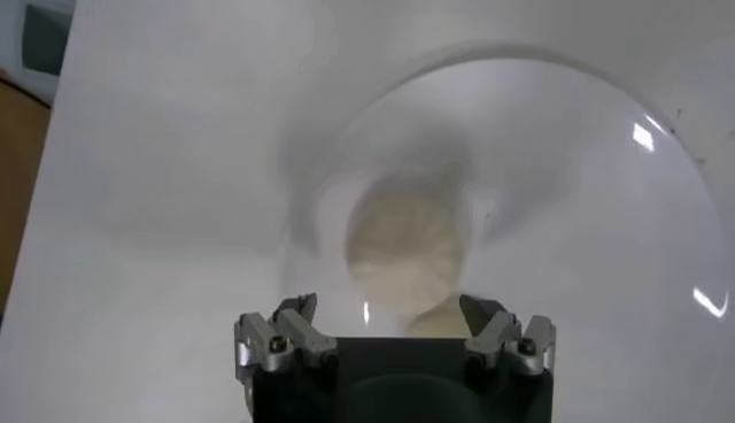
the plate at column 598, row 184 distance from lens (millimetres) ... 280
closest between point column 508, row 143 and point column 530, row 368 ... point column 530, row 368
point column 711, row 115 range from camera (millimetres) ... 291
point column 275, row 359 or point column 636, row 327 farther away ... point column 636, row 327
